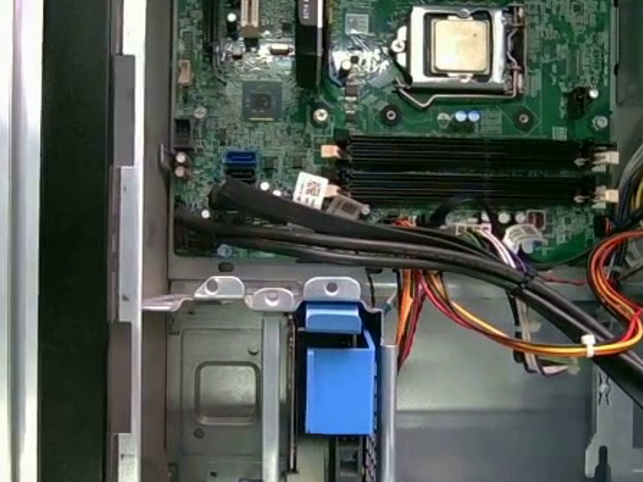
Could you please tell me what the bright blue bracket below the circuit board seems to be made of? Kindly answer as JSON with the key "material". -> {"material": "plastic"}
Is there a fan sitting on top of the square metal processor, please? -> No, there isn't.
Determine the distance from the drive cage at <217, 387> to the spot at <82, 465>. Answer in a sentence. -> As the crow flies, the drive cage at <217, 387> to the spot at <82, 465> is 172 millimetres.
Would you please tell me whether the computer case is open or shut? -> It is open.
